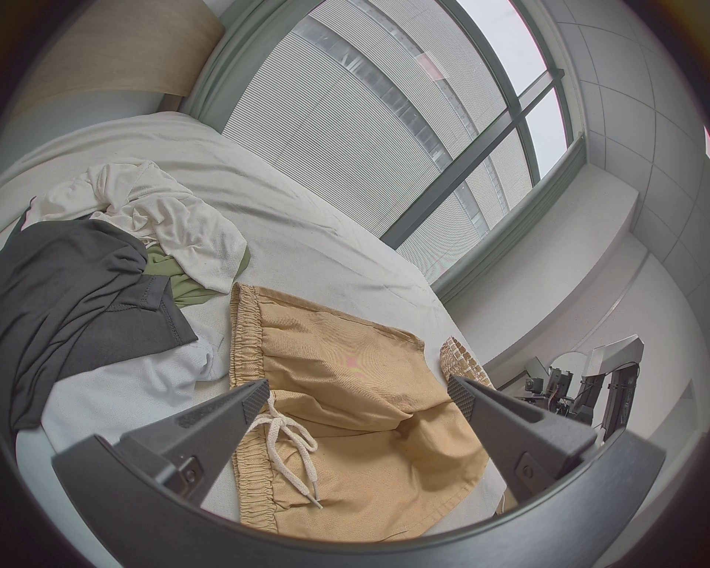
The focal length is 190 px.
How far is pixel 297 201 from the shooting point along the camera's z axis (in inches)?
27.69

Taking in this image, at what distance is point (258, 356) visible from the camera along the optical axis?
0.178 metres

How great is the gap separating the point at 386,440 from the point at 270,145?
1280 mm

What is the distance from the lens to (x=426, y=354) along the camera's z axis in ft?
1.753

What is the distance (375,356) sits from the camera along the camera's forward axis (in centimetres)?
33.4

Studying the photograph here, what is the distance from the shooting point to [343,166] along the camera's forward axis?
1.062m

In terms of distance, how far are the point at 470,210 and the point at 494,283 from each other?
0.899 m

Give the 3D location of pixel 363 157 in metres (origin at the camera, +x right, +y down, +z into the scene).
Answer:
(0.053, -0.778, 1.052)

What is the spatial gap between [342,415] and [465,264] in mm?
1887

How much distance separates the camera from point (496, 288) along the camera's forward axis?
177.4cm

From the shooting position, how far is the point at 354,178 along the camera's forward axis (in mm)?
1128

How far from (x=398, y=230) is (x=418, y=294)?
65.8cm

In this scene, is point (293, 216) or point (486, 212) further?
point (486, 212)

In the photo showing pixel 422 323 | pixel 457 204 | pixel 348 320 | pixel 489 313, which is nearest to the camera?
pixel 348 320

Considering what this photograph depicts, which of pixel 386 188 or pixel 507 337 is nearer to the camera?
pixel 386 188

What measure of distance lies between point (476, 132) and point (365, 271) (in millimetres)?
1421

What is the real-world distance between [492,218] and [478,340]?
4.053ft

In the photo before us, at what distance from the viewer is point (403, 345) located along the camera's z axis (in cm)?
45.5

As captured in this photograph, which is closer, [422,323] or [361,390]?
[361,390]

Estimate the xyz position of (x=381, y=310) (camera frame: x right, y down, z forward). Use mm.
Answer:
(77, 75, 538)

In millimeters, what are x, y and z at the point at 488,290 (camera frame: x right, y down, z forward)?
(1447, 72, 1830)

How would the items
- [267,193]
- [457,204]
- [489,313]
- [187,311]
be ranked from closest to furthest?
[187,311]
[267,193]
[457,204]
[489,313]

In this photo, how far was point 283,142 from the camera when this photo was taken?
874 mm
